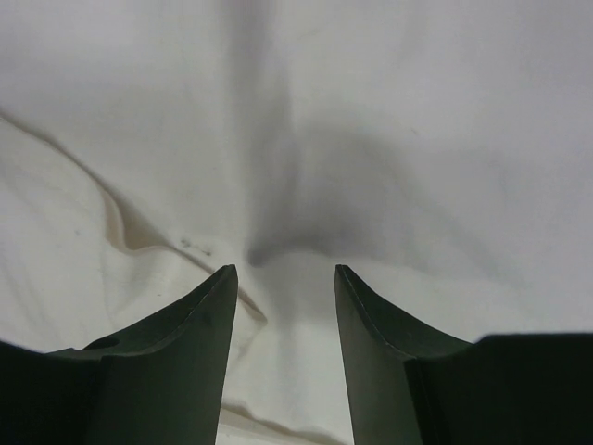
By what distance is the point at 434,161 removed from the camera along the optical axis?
13.7cm

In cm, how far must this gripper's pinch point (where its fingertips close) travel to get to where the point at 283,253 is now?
1.9

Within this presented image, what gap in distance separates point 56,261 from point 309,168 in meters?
0.147

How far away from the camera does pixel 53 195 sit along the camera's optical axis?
0.560ft

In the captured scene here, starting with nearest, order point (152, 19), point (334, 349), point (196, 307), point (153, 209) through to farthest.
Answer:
point (196, 307), point (152, 19), point (153, 209), point (334, 349)

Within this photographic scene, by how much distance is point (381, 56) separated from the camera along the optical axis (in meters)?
0.124

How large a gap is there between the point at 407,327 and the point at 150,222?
5.12 inches

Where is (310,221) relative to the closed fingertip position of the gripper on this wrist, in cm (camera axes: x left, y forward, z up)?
(-1.1, 0.8, 2.1)

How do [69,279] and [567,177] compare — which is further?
[69,279]

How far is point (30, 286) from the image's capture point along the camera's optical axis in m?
0.204

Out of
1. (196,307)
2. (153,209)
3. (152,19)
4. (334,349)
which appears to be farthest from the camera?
(334,349)

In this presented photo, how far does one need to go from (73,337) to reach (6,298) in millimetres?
44

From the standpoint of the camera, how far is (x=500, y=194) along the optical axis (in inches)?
5.44

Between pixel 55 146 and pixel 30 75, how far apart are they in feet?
0.094

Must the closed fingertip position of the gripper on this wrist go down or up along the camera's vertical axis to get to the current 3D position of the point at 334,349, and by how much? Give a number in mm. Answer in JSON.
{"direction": "down", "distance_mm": 46}

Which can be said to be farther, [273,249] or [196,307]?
[273,249]

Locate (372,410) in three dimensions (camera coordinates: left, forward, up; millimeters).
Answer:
(-15, 75, -39)

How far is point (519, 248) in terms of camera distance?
14.7 cm

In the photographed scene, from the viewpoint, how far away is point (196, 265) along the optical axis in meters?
0.176

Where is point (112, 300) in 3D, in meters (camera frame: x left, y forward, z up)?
(0.102, 0.197, -0.042)

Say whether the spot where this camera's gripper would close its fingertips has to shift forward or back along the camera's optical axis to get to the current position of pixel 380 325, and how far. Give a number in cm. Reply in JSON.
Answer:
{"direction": "back", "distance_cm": 6.5}

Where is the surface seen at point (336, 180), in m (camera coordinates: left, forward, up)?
(-0.015, 0.147, 0.018)

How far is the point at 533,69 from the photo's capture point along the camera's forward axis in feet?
0.388

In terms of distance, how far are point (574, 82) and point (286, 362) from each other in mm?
176

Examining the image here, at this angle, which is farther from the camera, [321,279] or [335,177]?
[321,279]

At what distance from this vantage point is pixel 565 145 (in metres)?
0.127

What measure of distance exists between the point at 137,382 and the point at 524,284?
0.508ft
